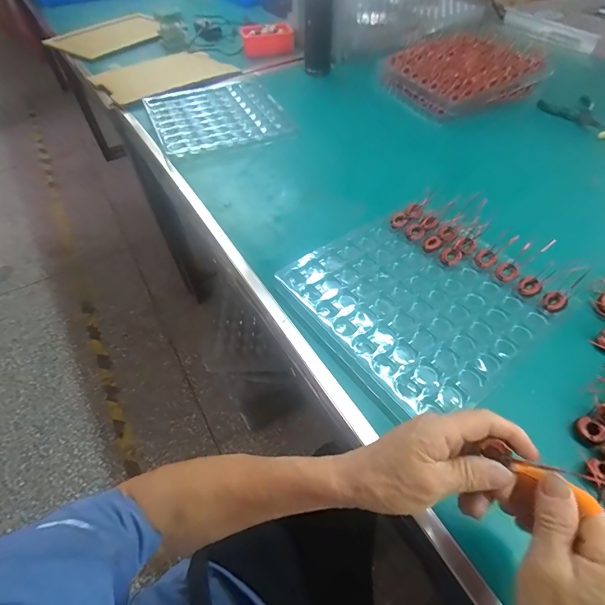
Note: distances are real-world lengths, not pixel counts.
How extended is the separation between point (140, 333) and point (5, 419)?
1.469 ft

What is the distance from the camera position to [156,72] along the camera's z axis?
1025 millimetres

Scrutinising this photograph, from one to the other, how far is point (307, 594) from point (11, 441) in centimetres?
105.6

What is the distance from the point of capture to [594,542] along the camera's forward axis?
0.725 ft

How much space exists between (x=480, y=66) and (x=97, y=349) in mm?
1387

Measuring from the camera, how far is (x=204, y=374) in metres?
1.188

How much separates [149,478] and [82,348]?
111.4 cm

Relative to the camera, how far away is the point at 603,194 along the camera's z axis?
611 millimetres

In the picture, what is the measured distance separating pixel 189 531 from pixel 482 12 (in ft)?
5.453

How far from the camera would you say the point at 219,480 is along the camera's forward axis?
31.1 cm

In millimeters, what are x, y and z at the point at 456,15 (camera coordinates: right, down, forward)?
(518, -965, 1206)

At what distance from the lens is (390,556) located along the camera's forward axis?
856 mm

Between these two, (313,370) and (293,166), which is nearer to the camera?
(313,370)

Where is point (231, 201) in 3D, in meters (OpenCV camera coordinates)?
(-0.125, -0.177, 0.627)

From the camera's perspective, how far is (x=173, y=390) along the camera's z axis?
1147 millimetres

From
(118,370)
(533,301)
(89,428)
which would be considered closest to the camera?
(533,301)

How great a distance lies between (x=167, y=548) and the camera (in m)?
0.322

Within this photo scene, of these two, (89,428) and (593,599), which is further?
(89,428)

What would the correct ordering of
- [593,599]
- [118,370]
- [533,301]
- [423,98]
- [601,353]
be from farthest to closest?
1. [118,370]
2. [423,98]
3. [533,301]
4. [601,353]
5. [593,599]

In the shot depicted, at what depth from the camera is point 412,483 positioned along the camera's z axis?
0.817 ft

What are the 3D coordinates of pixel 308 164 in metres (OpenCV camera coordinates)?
(0.012, -0.272, 0.707)

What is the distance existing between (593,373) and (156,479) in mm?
471
